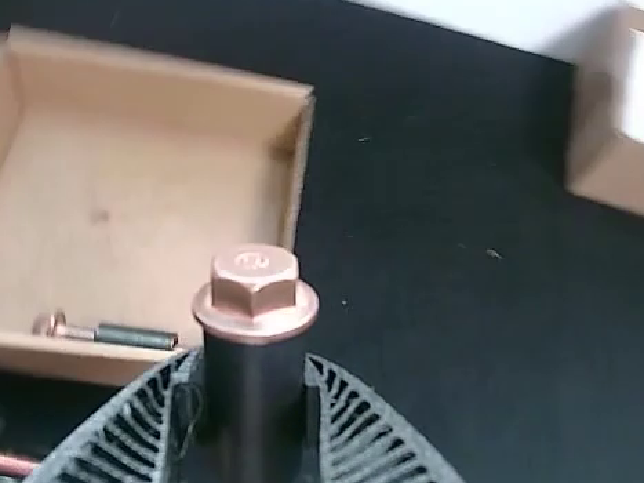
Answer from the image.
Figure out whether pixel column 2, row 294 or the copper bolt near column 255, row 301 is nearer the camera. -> copper bolt near column 255, row 301
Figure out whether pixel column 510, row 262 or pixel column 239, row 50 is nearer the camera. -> pixel column 510, row 262
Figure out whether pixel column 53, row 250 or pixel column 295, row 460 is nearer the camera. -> pixel column 295, row 460
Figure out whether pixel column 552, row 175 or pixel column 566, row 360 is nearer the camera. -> pixel column 566, row 360
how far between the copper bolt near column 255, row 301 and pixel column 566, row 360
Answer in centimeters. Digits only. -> 26.1
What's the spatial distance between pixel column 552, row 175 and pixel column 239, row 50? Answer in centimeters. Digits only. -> 20.9
